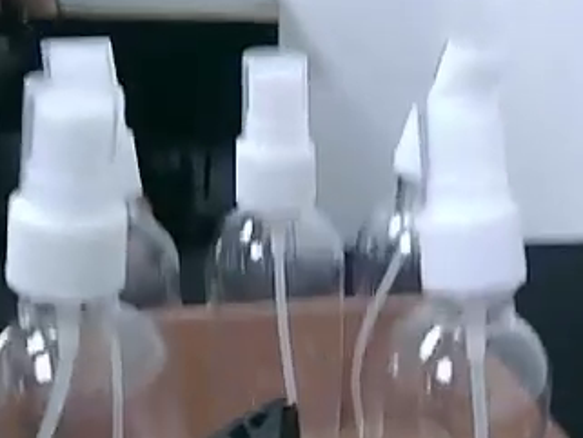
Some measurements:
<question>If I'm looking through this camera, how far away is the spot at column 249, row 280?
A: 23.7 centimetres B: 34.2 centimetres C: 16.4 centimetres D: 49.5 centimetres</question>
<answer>A: 23.7 centimetres</answer>
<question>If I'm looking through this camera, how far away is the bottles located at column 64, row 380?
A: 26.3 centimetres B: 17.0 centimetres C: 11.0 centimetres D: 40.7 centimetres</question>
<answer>B: 17.0 centimetres</answer>
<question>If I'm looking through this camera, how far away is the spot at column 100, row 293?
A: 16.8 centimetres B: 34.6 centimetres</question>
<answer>A: 16.8 centimetres</answer>
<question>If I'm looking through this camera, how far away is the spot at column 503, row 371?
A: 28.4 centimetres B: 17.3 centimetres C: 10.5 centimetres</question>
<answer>B: 17.3 centimetres</answer>
